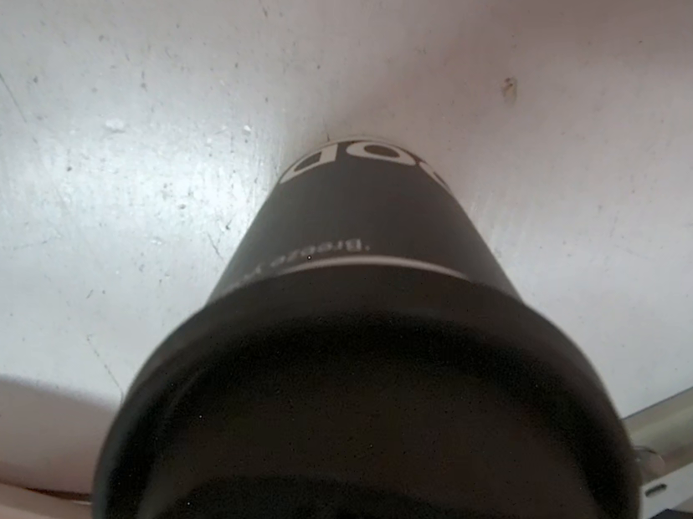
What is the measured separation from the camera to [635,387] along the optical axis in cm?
22.9

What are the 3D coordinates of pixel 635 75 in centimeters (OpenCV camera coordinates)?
(9.1, -5.4, 17.0)

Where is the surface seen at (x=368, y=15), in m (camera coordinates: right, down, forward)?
(0.007, -0.068, 0.161)

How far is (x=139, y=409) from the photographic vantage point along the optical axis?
80 millimetres

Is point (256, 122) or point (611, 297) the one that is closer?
point (256, 122)

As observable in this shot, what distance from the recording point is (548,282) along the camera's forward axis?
0.205 meters

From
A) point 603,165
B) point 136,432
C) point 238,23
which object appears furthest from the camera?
point 603,165

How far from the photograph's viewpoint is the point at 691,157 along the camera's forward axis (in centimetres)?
18.3

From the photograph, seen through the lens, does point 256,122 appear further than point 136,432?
Yes

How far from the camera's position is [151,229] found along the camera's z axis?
0.635 feet

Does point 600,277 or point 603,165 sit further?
point 600,277

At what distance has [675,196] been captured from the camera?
0.623 ft

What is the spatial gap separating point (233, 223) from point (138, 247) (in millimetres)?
34

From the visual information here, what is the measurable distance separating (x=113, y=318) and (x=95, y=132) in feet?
0.217

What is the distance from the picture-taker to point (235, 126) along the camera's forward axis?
0.177 meters

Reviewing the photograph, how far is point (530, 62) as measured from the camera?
168 mm

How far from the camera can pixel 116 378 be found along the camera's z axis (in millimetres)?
223

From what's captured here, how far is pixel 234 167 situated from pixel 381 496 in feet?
0.448

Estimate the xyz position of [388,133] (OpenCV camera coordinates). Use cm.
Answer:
(1.4, -3.8, 17.8)

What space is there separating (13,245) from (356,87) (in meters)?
0.128

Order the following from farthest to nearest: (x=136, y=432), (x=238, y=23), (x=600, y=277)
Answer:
1. (x=600, y=277)
2. (x=238, y=23)
3. (x=136, y=432)

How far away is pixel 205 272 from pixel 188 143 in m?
0.045

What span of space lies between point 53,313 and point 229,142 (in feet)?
0.302
